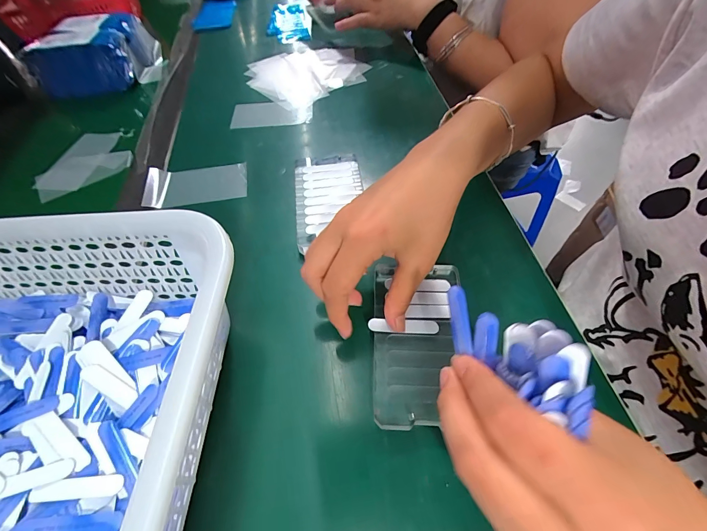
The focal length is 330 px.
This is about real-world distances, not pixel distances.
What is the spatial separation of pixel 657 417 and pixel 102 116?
71.9 centimetres

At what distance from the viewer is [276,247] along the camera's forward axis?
0.304m

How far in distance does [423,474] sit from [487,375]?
0.102 m

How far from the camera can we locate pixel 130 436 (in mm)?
196

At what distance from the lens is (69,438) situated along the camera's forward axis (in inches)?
7.84

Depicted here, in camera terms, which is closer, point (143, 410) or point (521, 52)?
point (143, 410)

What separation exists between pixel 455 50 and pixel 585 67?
9.96 inches

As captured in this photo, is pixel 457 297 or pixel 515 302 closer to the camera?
pixel 457 297

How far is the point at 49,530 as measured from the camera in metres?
0.174

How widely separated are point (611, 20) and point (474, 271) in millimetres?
205

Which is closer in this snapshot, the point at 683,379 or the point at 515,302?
the point at 683,379

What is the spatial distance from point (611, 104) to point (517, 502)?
0.303 metres

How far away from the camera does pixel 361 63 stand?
19.22 inches

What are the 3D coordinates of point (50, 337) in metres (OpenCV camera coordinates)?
(-0.206, 0.049, 0.222)

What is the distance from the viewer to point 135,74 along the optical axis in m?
0.473

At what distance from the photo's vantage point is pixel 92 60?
444 millimetres

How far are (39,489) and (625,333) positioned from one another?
0.382m

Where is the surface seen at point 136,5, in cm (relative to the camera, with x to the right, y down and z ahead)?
(-38.2, -45.7, 57.3)

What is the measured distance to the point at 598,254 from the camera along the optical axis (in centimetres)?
28.5

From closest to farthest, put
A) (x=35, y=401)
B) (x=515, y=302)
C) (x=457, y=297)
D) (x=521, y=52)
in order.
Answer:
(x=457, y=297), (x=35, y=401), (x=515, y=302), (x=521, y=52)

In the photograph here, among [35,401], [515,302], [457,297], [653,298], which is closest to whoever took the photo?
[457,297]

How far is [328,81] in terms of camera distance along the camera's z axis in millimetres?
459

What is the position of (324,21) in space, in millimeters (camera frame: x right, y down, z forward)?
(-52, -429, 573)
